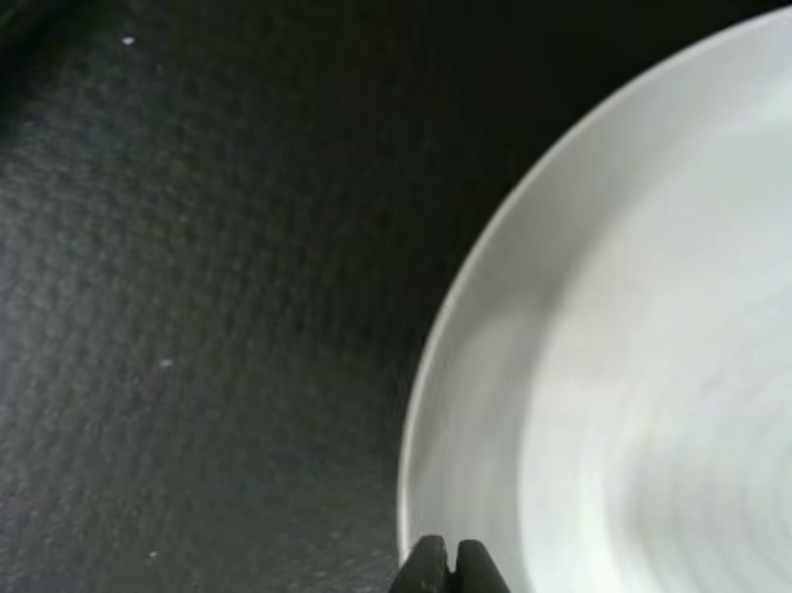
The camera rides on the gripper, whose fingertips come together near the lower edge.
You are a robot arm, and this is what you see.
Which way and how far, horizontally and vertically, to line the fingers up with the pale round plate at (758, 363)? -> right by 6.6 cm, up by 1.3 cm
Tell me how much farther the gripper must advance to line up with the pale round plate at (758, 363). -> approximately 4.5 cm
